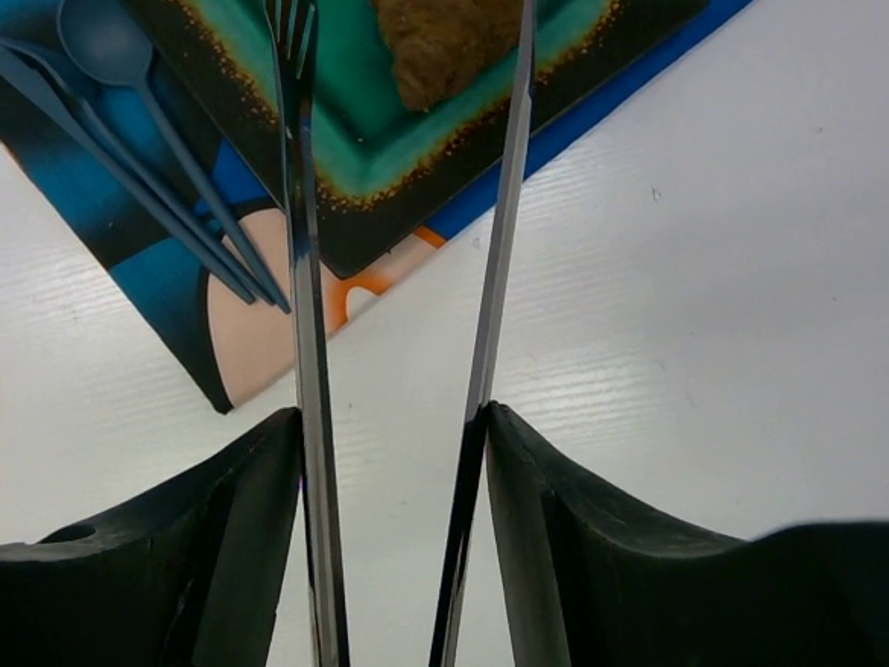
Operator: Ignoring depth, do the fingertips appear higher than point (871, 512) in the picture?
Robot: Yes.
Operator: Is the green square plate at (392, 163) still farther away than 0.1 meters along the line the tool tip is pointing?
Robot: Yes.
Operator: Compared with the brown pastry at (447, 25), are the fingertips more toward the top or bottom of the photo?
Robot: The fingertips are closer to the bottom edge than the brown pastry at (447, 25).
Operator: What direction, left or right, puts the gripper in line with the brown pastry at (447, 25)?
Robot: Measured against the claw, the brown pastry at (447, 25) lies right.
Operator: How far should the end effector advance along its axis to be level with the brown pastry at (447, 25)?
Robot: Moving straight along its axis, the tool tip reaches the level of the brown pastry at (447, 25) after 0.178 meters.
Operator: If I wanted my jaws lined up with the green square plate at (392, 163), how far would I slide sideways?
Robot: In the left-right direction, the green square plate at (392, 163) is displaced from the claw by 0.004 meters to the left.
